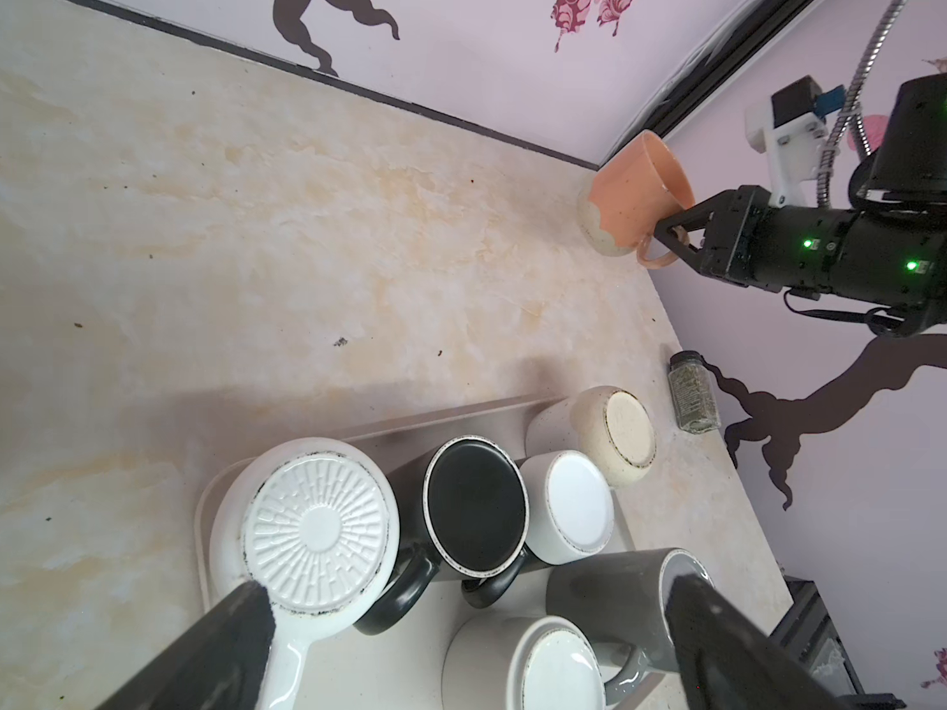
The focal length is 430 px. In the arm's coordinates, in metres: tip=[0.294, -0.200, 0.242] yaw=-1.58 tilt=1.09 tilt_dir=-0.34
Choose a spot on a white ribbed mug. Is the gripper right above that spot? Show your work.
White ribbed mug: at (323, 529)
Spot straight below the gripper: (302, 623)
Offset right in the image ≈ 0.004 m
Offset up in the image ≈ 0.039 m
Image right, in the arm's axes = (cos(yaw), sin(yaw)) = (cos(-1.58), sin(-1.58)) = (-0.009, -1.000)
Image up, in the arm's axes = (-sin(yaw), cos(yaw)) = (1.000, -0.009)
Move = offset right × image right + offset up × image up = 0.004 × (-0.009, -1.000) + 0.039 × (1.000, -0.009) = (0.039, -0.004) m
Goal = tip + move = (0.294, -0.200) + (0.039, -0.004) = (0.333, -0.204) m
Length of the move = √(0.039² + (-0.004)²) = 0.039 m
Lined up (within 0.02 m)? 0.039 ≥ 0.02, so no
